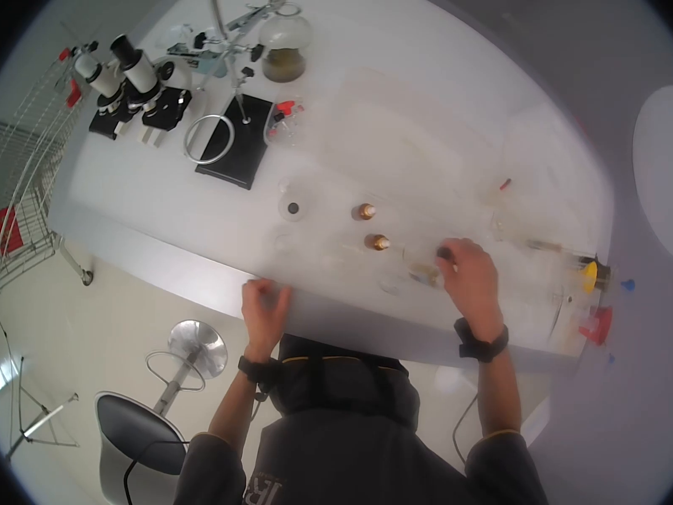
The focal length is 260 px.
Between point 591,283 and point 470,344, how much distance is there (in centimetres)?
72.8

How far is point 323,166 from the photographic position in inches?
19.39

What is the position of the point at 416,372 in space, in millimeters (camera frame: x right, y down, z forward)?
(530, 801, 1532)

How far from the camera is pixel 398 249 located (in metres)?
0.547

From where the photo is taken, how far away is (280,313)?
0.432m

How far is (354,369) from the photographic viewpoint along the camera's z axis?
1.671 feet

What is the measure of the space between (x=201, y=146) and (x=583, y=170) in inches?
36.42

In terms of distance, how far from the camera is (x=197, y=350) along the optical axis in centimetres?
125.5

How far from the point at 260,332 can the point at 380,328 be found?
11.22 inches

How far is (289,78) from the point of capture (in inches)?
18.12

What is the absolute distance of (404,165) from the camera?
0.515 m

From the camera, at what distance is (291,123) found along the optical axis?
1.555 ft

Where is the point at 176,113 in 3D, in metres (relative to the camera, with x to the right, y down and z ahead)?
(-0.289, -0.250, 0.350)

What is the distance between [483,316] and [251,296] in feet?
1.205

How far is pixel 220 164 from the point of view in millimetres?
551

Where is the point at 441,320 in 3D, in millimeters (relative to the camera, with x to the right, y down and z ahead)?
(263, 171, 599)
